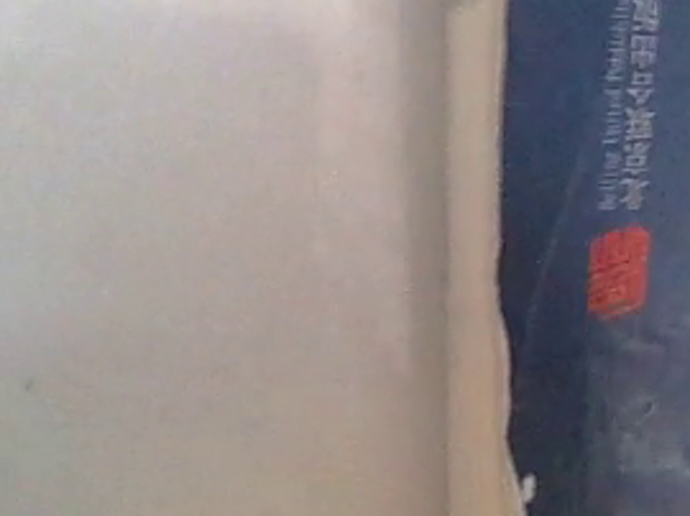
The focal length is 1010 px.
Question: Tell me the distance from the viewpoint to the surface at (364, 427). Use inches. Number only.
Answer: 3.3

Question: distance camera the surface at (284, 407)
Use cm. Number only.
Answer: 8.3

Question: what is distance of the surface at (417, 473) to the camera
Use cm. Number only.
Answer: 8.8

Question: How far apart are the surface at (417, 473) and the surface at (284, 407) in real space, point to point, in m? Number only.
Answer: 0.014

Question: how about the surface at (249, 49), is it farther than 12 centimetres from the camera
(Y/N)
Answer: N

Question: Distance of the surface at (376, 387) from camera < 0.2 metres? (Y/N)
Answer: Y

